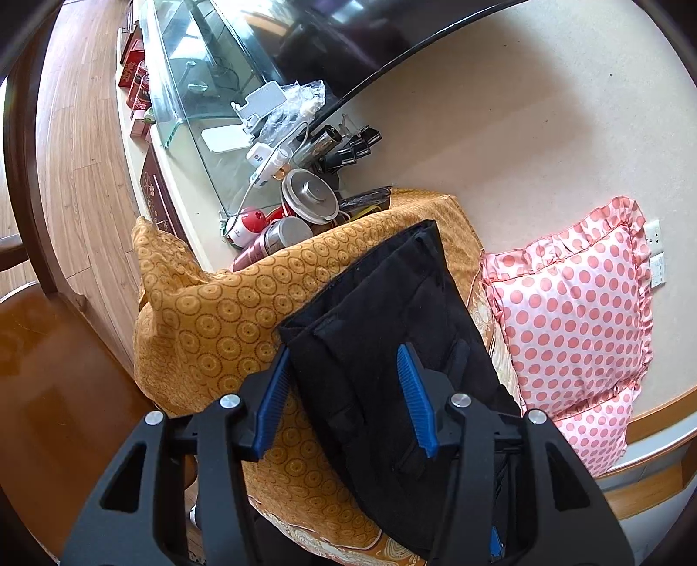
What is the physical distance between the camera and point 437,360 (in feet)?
0.60

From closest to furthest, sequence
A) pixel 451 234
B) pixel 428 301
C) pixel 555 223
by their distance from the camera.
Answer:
pixel 428 301
pixel 451 234
pixel 555 223

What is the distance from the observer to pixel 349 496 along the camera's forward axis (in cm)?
11.8

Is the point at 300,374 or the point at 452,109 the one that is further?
the point at 452,109

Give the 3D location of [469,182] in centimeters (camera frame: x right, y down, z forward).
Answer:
(28.6, -24.0, 55.0)

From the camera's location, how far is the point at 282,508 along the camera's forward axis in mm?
114

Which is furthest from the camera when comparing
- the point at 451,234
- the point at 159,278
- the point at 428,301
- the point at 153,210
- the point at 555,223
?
the point at 153,210

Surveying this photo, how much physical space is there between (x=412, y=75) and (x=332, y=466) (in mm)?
739

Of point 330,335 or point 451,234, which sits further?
point 451,234

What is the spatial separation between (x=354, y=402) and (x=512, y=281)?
0.49 metres

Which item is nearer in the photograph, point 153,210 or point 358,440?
point 358,440

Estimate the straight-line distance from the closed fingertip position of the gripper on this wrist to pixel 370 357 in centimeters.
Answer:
1.6

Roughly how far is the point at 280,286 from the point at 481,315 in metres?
0.36

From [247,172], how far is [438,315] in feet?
1.52

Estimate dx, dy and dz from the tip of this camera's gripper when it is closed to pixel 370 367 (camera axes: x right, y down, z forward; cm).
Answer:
(1.2, 0.9, 0.6)

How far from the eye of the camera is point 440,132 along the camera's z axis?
1.756 feet

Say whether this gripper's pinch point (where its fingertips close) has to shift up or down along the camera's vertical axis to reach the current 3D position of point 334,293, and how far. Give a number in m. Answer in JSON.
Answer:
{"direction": "up", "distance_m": 0.030}

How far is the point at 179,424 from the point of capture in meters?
0.07

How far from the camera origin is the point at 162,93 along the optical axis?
40.4 cm

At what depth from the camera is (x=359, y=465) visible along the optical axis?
11.4cm

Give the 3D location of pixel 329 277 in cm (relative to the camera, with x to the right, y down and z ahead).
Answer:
(-1.1, -0.5, 16.3)

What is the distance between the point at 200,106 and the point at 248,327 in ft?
2.01

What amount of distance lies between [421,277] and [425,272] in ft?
0.04

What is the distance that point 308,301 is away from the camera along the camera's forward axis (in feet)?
0.47

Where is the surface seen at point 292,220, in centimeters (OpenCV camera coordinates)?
(-10.2, -11.8, 47.2)

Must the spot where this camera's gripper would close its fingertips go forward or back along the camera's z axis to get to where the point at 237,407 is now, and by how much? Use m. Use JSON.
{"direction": "back", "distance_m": 0.059}

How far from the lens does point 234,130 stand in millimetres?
470
